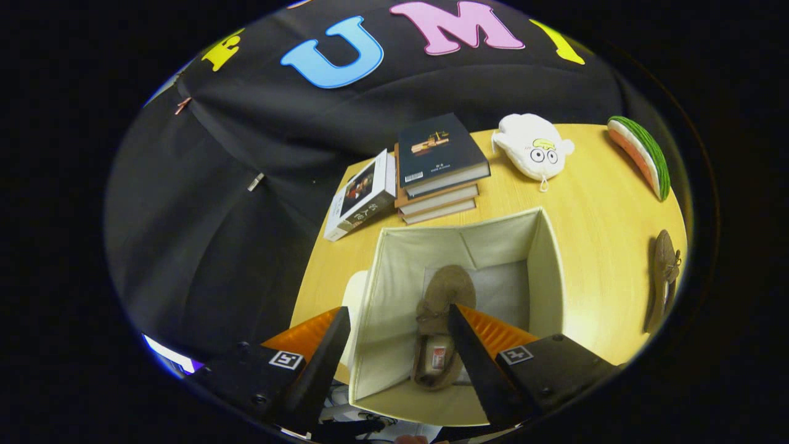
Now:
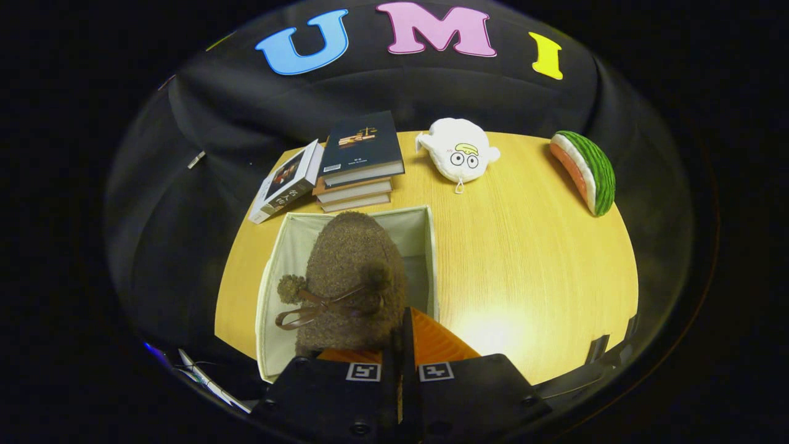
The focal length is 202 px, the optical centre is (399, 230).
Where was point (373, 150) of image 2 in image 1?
[452, 155]
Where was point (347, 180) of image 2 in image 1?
[432, 188]
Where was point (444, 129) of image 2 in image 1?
[513, 126]
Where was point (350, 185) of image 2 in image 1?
[435, 193]
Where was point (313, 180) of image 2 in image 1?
[393, 191]
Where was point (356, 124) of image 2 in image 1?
[424, 130]
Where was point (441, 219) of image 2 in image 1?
hidden
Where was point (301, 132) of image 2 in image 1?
[360, 144]
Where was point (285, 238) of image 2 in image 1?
[382, 255]
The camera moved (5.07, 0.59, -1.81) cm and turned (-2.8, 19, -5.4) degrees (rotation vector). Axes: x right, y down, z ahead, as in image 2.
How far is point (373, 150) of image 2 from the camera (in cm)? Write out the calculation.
In image 1: (452, 155)
Lens distortion: too large to triangulate
Depth ≈ 36.8 cm
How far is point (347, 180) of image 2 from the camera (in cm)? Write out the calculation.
In image 1: (432, 188)
Lens distortion: too large to triangulate
Depth ≈ 37.3 cm
